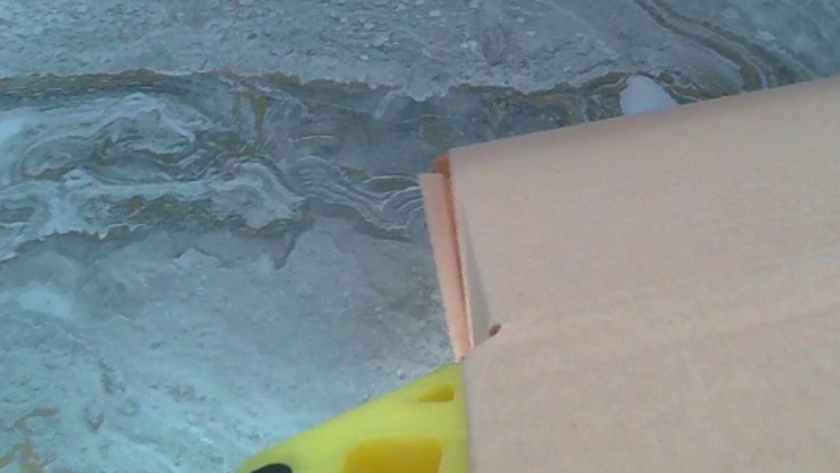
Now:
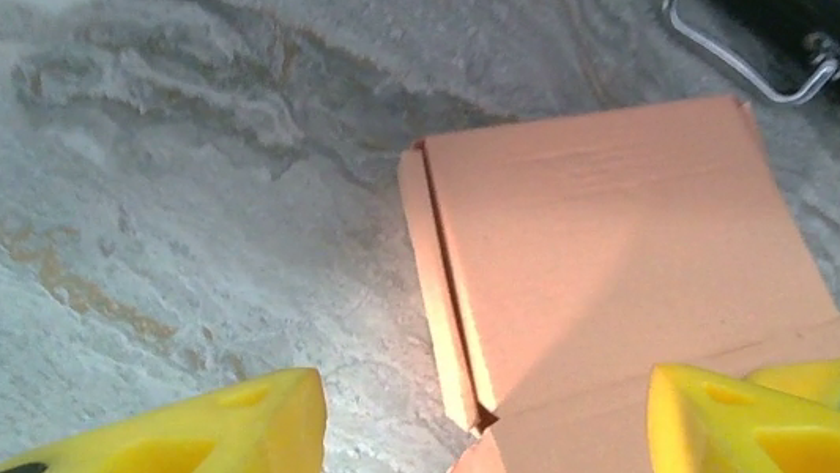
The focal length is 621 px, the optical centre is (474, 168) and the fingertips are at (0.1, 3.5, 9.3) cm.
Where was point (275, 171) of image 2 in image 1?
[277, 255]
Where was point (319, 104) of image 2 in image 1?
[311, 156]
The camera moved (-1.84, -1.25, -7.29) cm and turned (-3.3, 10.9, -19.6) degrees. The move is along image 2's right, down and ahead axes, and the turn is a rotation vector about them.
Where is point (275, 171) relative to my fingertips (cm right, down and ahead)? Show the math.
Same point in image 1: (277, 255)
Lens distortion: small
Corrected for the turn = (277, 255) rotated by (3.3, -10.9, 19.6) degrees = (126, 127)
Parallax in x = 126 - 275 = -149 px
Pixels from centre = 126 - 474 = -348 px
Depth = (focal length · move right - pixels from centre · move ahead) / parallax = (621 · (-1.84) - (-348) · (-7.29)) / (-149) = (-1142.64 - 2536.92) / (-149) = -3679.56 / (-149) = 24.7 cm
Right of the camera = (x - centre x) · depth / focal length = (275 - 474) · 24.7 / 621 = -7.9 cm
Down from the camera = (y - centre y) · depth / focal length = (171 - 168) · 24.7 / 621 = 0.1 cm
From the fingertips = (right, down, depth) - fingertips = (-7.9, 0.1, 24.7) - (0.1, 3.5, 9.3) = (-8.0, -3.4, 15.4) cm
Is that point where the fingertips would close? no
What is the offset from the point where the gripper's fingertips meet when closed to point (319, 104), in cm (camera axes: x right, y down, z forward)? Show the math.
Same point in image 1: (311, 156)
Lens distortion: small
Corrected for the turn = (311, 156) rotated by (3.3, -10.9, 19.6) degrees = (199, 39)
Parallax in x = 199 - 319 = -120 px
Pixels from centre = 199 - 474 = -275 px
Depth = (focal length · move right - pixels from centre · move ahead) / parallax = (621 · (-1.84) - (-275) · (-7.29)) / (-120) = (-1142.64 - 2004.75) / (-120) = -3147.39 / (-120) = 26.2 cm
Right of the camera = (x - centre x) · depth / focal length = (319 - 474) · 26.2 / 621 = -6.5 cm
Down from the camera = (y - centre y) · depth / focal length = (104 - 168) · 26.2 / 621 = -2.7 cm
From the fingertips = (right, down, depth) - fingertips = (-6.5, -2.7, 26.2) - (0.1, 3.5, 9.3) = (-6.6, -6.2, 16.9) cm
Is that point where the fingertips would close? no
